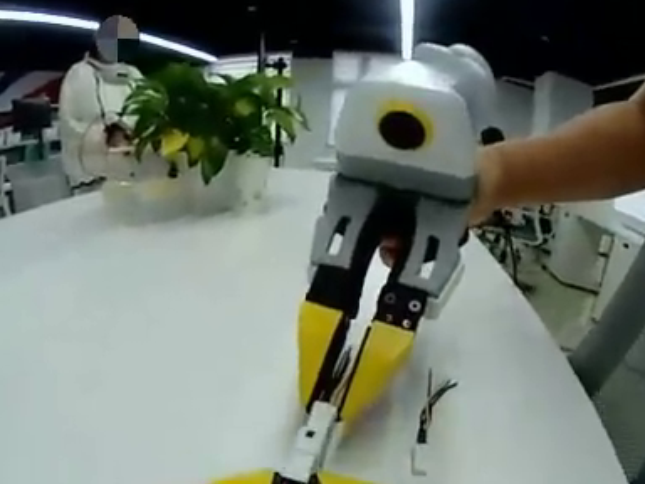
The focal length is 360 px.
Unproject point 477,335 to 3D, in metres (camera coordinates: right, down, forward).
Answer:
(0.147, 0.082, 0.303)

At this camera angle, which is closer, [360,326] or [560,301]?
[360,326]

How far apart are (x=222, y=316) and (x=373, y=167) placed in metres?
0.191

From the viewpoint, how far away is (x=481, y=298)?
1.269 feet

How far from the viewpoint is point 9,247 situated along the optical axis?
18.52 inches

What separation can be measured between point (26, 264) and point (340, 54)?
5.372 meters

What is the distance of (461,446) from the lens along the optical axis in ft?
0.559

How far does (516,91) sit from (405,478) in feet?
18.089

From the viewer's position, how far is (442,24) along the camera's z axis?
370.1 cm

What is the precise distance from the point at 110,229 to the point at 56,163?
2.289 m

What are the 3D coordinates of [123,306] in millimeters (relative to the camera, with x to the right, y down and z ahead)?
(-191, 56, 299)

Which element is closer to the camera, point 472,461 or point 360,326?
point 472,461

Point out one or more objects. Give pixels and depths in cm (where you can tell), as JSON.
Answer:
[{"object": "potted plant", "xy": [209, 115], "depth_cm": 60.7}, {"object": "spare cable", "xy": [425, 420]}, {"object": "white round table", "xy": [20, 394], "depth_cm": 16.1}]

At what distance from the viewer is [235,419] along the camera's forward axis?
0.181 metres

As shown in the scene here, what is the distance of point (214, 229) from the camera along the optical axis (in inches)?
22.82

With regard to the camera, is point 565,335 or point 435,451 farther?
point 565,335

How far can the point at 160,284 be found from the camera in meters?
0.355

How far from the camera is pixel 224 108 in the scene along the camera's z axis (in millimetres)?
614
